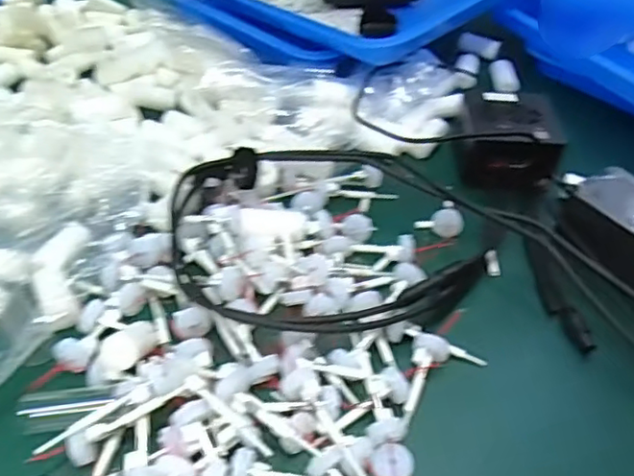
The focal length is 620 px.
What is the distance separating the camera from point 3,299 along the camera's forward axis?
0.378 meters

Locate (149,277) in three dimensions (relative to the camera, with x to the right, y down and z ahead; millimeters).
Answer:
(-109, 26, 399)

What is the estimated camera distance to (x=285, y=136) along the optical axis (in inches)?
20.39

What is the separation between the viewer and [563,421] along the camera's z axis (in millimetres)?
389

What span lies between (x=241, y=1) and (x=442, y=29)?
220 mm

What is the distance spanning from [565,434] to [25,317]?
341mm

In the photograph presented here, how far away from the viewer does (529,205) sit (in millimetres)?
493

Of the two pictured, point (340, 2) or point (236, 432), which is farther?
point (340, 2)

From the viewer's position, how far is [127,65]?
22.50 inches

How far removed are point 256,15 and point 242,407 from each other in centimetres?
45.3

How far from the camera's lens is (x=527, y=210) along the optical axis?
49.4 cm

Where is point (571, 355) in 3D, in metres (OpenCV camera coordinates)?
(0.163, 0.076, 0.396)

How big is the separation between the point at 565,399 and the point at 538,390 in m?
0.017

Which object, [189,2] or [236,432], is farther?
[189,2]

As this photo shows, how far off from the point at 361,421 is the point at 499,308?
0.465 ft

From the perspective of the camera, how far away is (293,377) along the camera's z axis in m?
0.341

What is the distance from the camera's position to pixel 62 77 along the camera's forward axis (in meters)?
0.555

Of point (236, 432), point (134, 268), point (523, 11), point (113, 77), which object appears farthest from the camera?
point (523, 11)

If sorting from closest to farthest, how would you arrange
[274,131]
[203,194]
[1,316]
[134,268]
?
[1,316] → [134,268] → [203,194] → [274,131]

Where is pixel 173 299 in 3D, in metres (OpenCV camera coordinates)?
(-0.094, 0.040, 0.402)

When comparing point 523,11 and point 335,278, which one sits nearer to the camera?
point 335,278

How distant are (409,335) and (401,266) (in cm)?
5.3

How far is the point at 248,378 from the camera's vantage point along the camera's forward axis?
0.348 m
